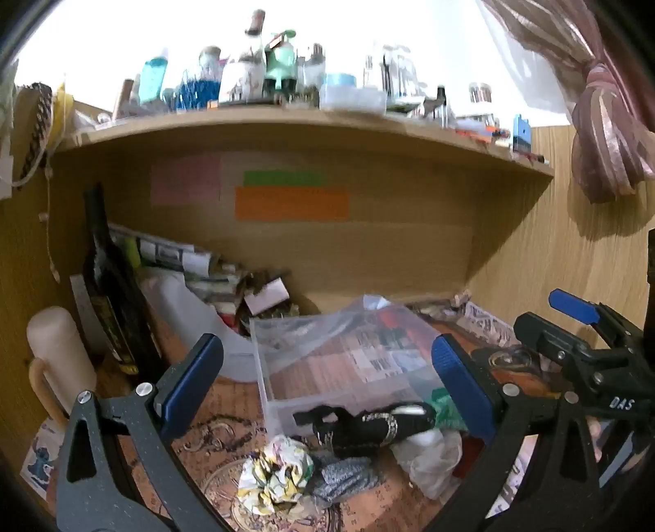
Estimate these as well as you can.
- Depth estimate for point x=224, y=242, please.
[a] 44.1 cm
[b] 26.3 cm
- a
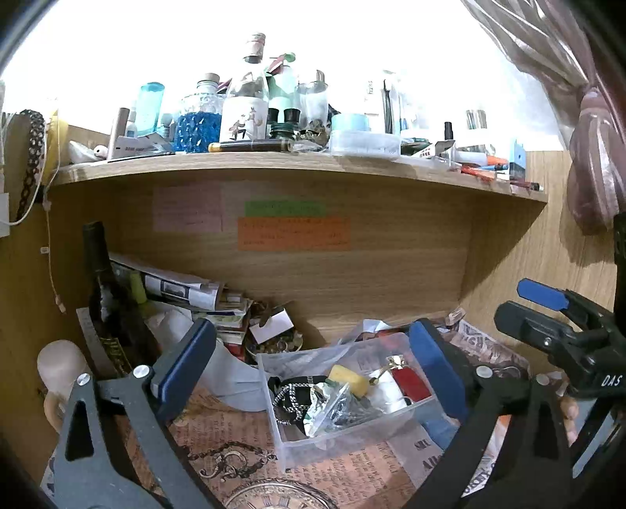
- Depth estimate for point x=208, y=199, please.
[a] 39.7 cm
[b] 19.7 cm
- a
